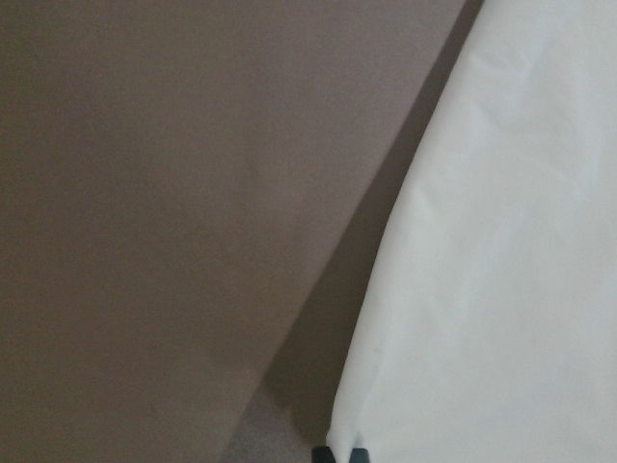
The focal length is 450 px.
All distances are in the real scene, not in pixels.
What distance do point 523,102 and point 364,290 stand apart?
127mm

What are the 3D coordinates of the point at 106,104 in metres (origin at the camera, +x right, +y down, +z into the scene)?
(-0.074, -0.047, 0.164)

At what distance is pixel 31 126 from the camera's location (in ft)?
0.514

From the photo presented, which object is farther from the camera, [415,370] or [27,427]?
[415,370]

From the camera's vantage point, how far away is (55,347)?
16.5 cm

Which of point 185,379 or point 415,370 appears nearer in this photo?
point 185,379

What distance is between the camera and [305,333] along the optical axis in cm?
19.8

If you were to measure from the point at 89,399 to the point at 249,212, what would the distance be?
9.4 centimetres

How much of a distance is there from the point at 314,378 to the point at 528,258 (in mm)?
127

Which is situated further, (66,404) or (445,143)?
(445,143)

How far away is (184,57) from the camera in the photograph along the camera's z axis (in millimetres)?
171

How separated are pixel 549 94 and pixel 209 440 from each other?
0.234 m

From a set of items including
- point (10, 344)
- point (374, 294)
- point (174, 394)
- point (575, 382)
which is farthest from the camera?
point (575, 382)

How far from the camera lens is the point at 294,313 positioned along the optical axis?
0.641 feet

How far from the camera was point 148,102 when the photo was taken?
0.169 meters

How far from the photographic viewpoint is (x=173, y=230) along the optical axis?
17.5 centimetres

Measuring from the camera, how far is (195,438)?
0.185 meters

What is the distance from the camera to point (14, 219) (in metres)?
0.157

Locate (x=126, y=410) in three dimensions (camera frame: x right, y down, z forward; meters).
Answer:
(-0.071, 0.069, 0.175)

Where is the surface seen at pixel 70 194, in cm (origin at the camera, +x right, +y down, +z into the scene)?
(-8.6, -1.4, 16.2)

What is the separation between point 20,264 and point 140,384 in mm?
63

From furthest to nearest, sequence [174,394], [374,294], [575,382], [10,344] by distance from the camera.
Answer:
1. [575,382]
2. [374,294]
3. [174,394]
4. [10,344]

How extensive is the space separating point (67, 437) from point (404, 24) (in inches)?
8.80
